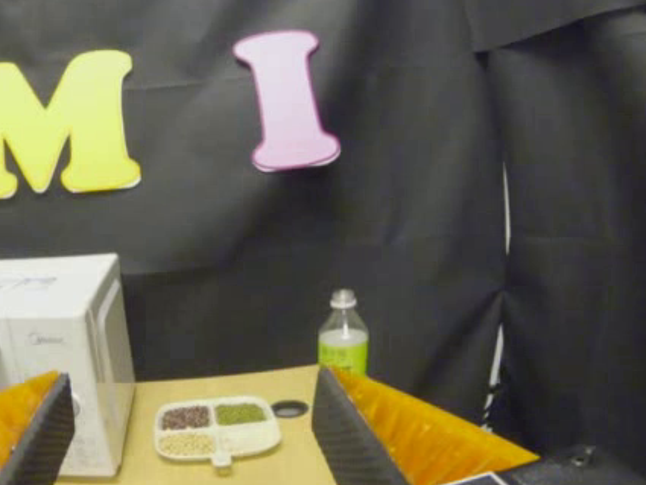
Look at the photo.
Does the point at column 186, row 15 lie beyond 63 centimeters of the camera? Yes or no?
yes
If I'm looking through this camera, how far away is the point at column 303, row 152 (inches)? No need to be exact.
~35 inches
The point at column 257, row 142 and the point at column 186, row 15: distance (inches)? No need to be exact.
~12 inches
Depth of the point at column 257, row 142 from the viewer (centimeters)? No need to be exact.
~86 centimeters
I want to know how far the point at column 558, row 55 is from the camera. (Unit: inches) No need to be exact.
~29 inches
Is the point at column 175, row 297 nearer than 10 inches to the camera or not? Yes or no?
no
